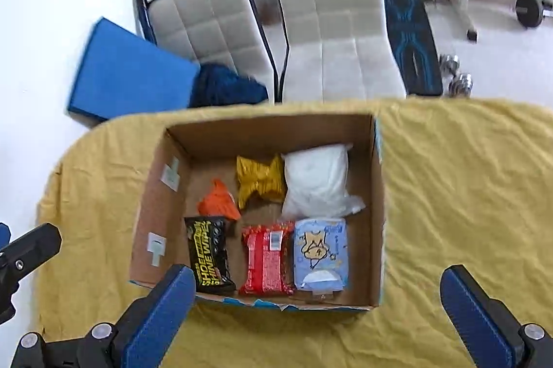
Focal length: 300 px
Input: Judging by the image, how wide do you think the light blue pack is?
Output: around 7.0 centimetres
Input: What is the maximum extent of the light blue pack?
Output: around 10.0 centimetres
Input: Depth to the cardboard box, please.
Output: around 49.7 centimetres
